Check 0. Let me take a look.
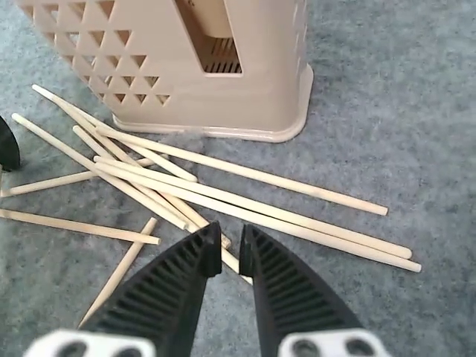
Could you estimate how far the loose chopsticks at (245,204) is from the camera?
~193 millimeters
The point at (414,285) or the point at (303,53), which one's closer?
the point at (414,285)
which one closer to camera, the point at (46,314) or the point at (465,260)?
the point at (465,260)
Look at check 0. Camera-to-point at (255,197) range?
~198 millimeters
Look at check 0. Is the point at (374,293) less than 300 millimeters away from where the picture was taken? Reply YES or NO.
YES
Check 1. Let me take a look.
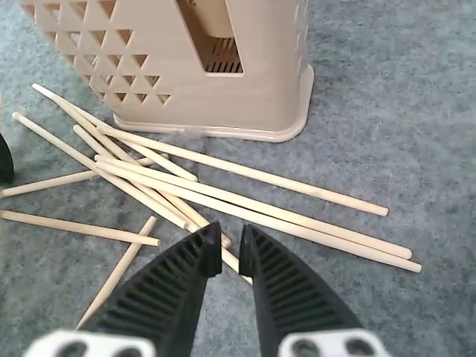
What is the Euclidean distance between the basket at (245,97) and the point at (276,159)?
~43 millimeters
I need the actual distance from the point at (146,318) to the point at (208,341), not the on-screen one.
~94 millimeters
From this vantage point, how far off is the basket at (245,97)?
~189 millimeters
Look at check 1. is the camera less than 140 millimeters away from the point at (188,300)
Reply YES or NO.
YES
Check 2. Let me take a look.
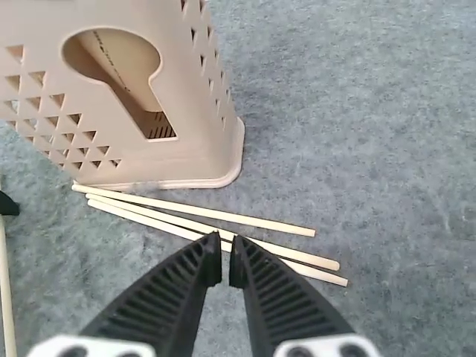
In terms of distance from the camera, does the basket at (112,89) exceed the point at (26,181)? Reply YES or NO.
NO
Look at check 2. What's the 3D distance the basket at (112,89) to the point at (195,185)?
~88 millimeters
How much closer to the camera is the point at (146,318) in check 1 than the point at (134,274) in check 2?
136 millimeters
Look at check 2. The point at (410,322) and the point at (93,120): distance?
~208 millimeters
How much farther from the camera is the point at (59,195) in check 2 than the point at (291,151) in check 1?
60 millimeters
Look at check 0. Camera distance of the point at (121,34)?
~166 millimeters
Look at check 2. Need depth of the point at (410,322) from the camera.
~174 millimeters
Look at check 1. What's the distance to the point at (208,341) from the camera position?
~166 millimeters
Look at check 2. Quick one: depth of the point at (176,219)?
~232 millimeters
